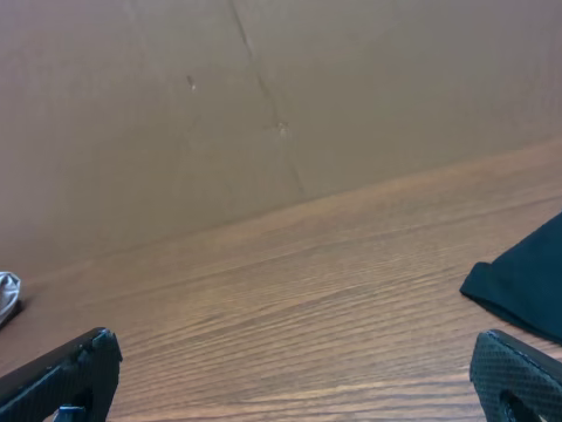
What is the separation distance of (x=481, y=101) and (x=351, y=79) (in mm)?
192

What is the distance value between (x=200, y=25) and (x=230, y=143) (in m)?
0.17

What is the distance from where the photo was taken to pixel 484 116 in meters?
0.55

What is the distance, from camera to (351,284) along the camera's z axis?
414 millimetres

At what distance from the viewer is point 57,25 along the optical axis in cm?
55.9

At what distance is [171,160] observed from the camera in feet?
2.10

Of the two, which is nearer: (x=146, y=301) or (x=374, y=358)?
(x=374, y=358)

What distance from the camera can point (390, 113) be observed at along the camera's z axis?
0.56m

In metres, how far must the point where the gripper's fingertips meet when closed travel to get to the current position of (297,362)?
0.27

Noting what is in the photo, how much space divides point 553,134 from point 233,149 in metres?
0.49

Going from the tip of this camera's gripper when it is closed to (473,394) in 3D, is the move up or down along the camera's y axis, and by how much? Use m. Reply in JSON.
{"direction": "down", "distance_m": 0.094}

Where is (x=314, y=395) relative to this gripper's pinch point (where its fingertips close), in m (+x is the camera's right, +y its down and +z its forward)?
(0.024, 0.115, 0.211)

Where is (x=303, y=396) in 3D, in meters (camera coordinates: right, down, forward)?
(0.019, 0.151, 0.308)

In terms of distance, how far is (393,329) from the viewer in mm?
337

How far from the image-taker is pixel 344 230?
0.52 metres

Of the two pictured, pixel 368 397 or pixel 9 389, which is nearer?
pixel 9 389

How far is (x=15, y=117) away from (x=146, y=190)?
23.7cm

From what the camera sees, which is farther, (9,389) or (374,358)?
(374,358)

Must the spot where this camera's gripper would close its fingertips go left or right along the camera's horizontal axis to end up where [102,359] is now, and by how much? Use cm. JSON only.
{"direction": "left", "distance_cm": 4.5}

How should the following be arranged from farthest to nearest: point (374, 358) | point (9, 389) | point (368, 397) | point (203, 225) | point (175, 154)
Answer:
point (203, 225) > point (175, 154) > point (374, 358) > point (368, 397) > point (9, 389)

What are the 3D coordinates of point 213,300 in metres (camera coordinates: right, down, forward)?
(-0.084, 0.113, 0.481)

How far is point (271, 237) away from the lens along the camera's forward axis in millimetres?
578

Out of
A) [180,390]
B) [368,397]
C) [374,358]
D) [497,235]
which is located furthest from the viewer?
[497,235]

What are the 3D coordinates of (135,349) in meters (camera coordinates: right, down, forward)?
(-0.169, 0.162, 0.447)

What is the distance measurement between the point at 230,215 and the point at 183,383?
348 millimetres

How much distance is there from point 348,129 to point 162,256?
37.5cm

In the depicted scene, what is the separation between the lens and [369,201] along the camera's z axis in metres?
0.57
